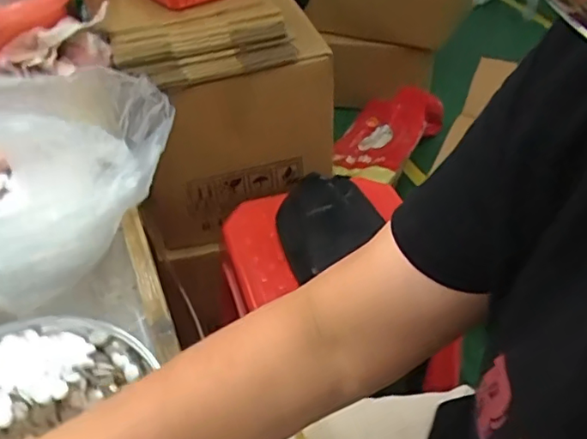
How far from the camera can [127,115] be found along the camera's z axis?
63.5 cm

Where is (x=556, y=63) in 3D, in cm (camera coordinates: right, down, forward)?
(11.4, -6.8, 25.4)

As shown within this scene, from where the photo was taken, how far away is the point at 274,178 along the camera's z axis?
39.61 inches

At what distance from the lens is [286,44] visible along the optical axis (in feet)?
2.82

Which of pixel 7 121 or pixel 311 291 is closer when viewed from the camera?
pixel 311 291

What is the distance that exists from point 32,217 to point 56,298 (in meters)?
0.08

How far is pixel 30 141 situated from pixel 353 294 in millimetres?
408

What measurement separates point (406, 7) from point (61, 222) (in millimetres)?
1476

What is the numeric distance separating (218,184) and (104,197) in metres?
0.42

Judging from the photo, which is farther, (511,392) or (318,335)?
(318,335)

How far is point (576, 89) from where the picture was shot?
244mm

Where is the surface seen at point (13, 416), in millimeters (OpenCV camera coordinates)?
(-206, 145, 432)

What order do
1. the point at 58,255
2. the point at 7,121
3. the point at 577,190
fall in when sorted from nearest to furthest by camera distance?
1. the point at 577,190
2. the point at 58,255
3. the point at 7,121

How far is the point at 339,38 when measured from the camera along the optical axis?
166.5 centimetres

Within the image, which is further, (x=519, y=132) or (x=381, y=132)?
(x=381, y=132)

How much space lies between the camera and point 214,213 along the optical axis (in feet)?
3.30

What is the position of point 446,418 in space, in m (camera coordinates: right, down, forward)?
(0.129, 0.168, 0.495)

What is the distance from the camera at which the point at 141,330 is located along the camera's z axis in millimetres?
537

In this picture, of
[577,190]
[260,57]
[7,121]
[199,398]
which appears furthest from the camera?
[260,57]

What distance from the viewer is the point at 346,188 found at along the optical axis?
2.706ft

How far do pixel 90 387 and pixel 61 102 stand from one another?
28.8cm

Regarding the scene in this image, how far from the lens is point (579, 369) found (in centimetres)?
24.5

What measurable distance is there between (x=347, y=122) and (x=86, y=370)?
56.85 inches
